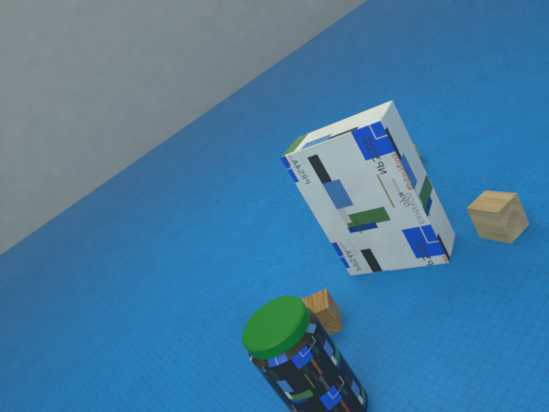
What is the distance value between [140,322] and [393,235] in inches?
24.16

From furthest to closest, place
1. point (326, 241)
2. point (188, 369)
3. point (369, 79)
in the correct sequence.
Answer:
point (369, 79) → point (326, 241) → point (188, 369)

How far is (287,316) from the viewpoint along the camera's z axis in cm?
40.9

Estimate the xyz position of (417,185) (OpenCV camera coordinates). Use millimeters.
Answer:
(181, -26, 540)

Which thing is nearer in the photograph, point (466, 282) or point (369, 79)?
point (466, 282)

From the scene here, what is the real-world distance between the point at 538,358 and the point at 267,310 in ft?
0.847

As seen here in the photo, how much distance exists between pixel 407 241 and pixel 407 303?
3.26 inches

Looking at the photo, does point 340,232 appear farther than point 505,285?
Yes

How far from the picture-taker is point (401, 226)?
56.8 centimetres

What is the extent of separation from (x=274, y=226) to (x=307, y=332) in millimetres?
591

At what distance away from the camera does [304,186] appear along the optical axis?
1.969 ft

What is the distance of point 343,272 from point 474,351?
264mm

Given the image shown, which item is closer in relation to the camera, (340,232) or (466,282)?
(466,282)

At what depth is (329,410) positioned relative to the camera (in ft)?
1.358

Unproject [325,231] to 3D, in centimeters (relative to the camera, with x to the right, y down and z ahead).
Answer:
(7.6, 3.8, 63.3)

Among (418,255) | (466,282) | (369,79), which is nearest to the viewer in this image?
(466,282)

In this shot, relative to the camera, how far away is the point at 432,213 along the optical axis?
560 millimetres

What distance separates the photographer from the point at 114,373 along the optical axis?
2.636 feet

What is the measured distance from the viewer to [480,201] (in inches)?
21.94

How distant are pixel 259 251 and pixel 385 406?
1.661 feet

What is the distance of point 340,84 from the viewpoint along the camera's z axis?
193.3 cm

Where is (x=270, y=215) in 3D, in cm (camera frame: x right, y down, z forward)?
(-1.1, 2.5, 105.3)

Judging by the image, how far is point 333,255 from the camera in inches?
29.25
